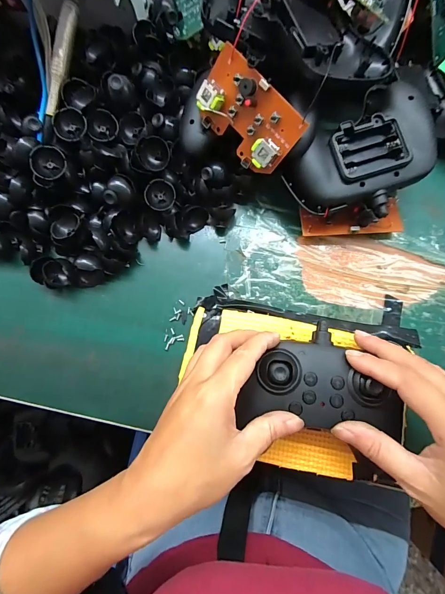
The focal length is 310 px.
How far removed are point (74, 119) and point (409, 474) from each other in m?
0.373

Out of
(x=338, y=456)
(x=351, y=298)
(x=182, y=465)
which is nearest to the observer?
(x=182, y=465)

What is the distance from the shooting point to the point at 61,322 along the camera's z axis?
0.305 meters

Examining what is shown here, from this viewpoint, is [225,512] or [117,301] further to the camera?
[225,512]

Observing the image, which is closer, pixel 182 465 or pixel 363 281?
pixel 182 465

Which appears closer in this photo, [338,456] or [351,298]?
[338,456]

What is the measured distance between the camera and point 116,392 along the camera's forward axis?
28.9 cm

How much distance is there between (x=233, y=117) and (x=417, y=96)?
0.153 meters

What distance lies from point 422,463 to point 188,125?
0.316 metres

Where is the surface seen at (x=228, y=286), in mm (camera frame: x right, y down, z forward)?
(5, -10, 301)

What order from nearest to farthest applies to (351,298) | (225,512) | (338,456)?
1. (338,456)
2. (351,298)
3. (225,512)

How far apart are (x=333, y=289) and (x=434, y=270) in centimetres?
9.7

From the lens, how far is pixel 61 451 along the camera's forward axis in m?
0.702

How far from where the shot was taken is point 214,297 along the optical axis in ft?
0.971

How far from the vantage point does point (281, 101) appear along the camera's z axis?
0.799 feet

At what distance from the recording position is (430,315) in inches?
11.43

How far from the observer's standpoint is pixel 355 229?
11.41 inches

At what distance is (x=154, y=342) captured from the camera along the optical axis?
293mm

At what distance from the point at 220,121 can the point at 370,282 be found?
0.201 metres

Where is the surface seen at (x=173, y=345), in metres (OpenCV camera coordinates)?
(-0.046, 0.046, 0.292)

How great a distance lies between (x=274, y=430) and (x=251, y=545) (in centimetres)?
17.4

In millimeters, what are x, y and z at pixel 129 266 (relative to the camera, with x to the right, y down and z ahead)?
(-92, -30, 307)

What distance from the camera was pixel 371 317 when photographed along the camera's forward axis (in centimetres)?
29.0
